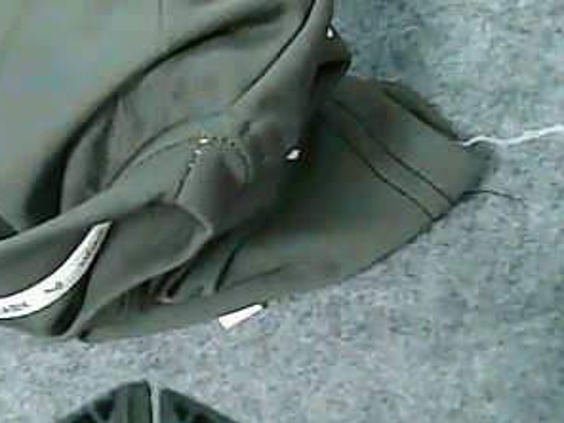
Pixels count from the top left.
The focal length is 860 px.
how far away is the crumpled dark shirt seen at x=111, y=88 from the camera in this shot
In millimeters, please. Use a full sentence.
The z-distance from the camera to the crumpled dark shirt seen at x=111, y=88 is 193 millimeters.
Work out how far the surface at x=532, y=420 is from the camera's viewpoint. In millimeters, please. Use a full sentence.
Judging by eye, the surface at x=532, y=420 is 222 millimeters from the camera.
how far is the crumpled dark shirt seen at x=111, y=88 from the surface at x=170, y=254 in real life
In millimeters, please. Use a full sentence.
The surface at x=170, y=254 and the crumpled dark shirt seen at x=111, y=88 sit about 41 millimeters from each other.
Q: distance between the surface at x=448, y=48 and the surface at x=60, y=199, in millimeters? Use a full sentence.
The segment joining the surface at x=448, y=48 and the surface at x=60, y=199 has a length of 119 millimeters.
